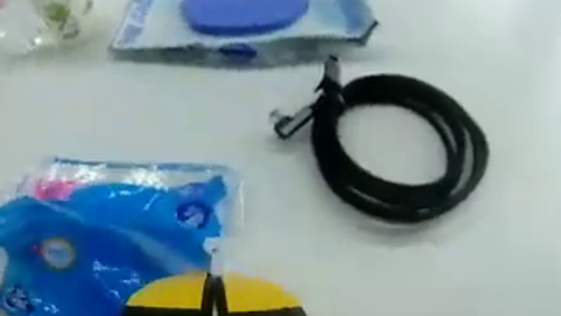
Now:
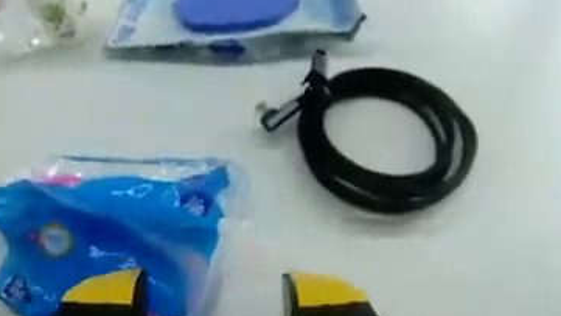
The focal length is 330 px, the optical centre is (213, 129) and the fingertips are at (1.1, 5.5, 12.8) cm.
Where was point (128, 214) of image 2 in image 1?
[130, 227]
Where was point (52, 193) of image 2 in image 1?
[55, 207]
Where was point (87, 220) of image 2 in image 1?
[91, 234]
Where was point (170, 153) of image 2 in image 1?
[177, 158]
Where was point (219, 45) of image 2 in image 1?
[230, 49]
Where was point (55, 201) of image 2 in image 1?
[58, 215]
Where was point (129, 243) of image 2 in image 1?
[131, 257]
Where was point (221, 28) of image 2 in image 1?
[231, 31]
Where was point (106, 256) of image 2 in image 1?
[108, 270]
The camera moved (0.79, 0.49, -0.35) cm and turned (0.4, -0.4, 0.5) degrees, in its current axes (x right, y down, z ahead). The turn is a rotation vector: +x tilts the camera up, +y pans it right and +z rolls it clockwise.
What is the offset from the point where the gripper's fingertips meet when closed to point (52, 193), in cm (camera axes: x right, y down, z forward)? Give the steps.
In image 1: (55, 207)
Lens distortion: too large to triangulate
Estimated depth ~ 14.5 cm
Right of the camera ~ -7.8 cm
Down from the camera ~ 3.1 cm
Offset = (right, down, depth) - fingertips = (-7.8, 3.1, 14.5) - (1.1, 5.5, 12.8) = (-8.9, -2.4, 1.7) cm
Would the fingertips close on that exact spot? no
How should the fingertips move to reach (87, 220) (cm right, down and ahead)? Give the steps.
In image 1: (91, 234)
Lens distortion: too large to triangulate
Estimated depth ~ 14.5 cm
Right of the camera ~ -6.0 cm
Down from the camera ~ 4.3 cm
Offset = (right, down, depth) - fingertips = (-6.0, 4.3, 14.5) - (1.1, 5.5, 12.8) = (-7.1, -1.2, 1.7) cm
Would the fingertips close on that exact spot? no
